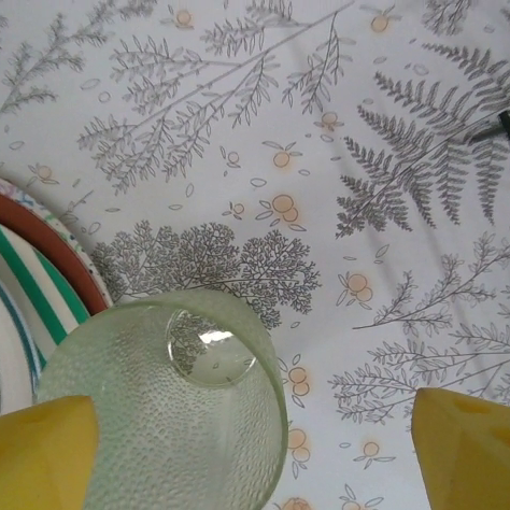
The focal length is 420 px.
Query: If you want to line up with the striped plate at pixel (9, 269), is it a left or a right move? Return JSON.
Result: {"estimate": "left"}
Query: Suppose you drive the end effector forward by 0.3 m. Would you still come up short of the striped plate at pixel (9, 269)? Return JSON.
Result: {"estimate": false}
